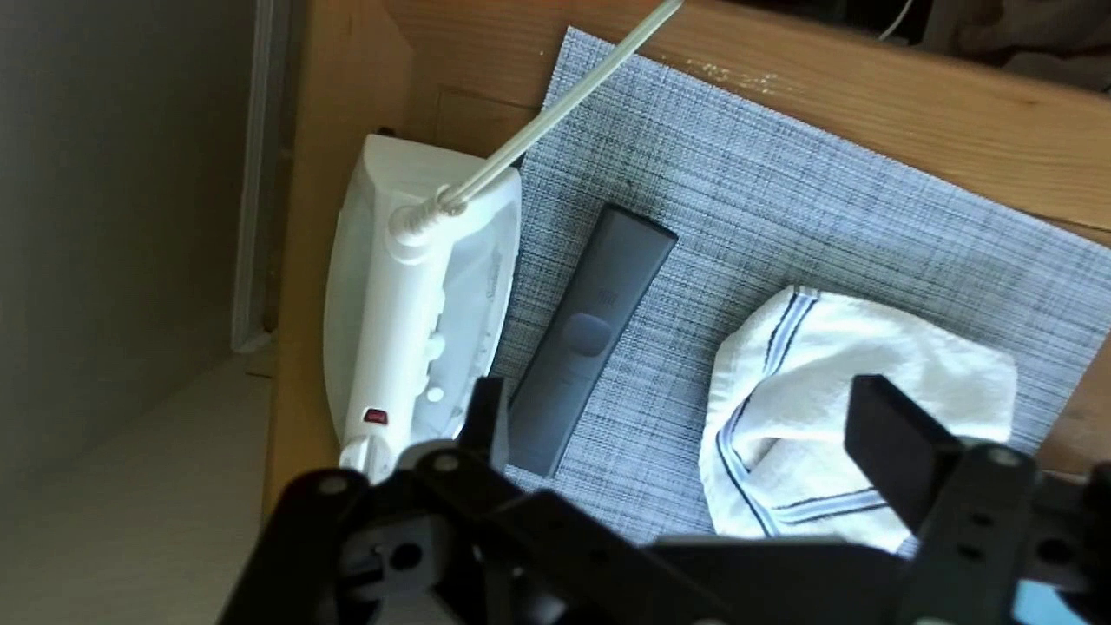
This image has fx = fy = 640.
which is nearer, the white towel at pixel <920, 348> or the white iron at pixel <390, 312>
the white iron
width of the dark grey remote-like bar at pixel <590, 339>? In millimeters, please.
about 44 millimeters
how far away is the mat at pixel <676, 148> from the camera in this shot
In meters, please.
about 0.415 meters
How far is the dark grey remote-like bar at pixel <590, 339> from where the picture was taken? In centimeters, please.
about 42.1 centimeters
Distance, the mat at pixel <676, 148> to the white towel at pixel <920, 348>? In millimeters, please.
about 217 millimeters
